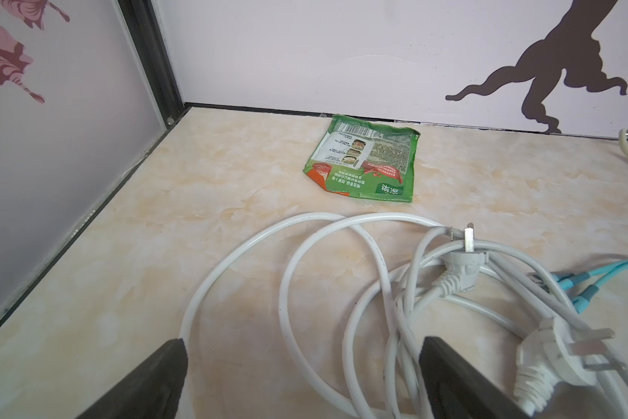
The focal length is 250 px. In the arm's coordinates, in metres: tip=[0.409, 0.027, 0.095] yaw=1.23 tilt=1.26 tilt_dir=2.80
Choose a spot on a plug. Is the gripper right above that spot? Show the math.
Plug: at (550, 356)
Where the gripper would land: (298, 404)
Offset right in the picture ≈ 0.150 m
Offset up in the picture ≈ 0.017 m
Picture right, in the arm's axes = (cos(yaw), sin(yaw)) = (cos(1.23), sin(1.23)) = (0.334, 0.942)
Picture up, in the arm's axes = (-sin(yaw), cos(yaw)) = (-0.942, 0.334)
Move = offset right × picture right + offset up × picture up = 0.150 × (0.334, 0.942) + 0.017 × (-0.942, 0.334) = (0.034, 0.147) m
New position = tip + move = (0.409, 0.027) + (0.034, 0.147) = (0.443, 0.174) m
Length of the move = √(0.034² + 0.147²) = 0.151 m
Lined up (within 0.02 m)? 0.151 ≥ 0.02, so no
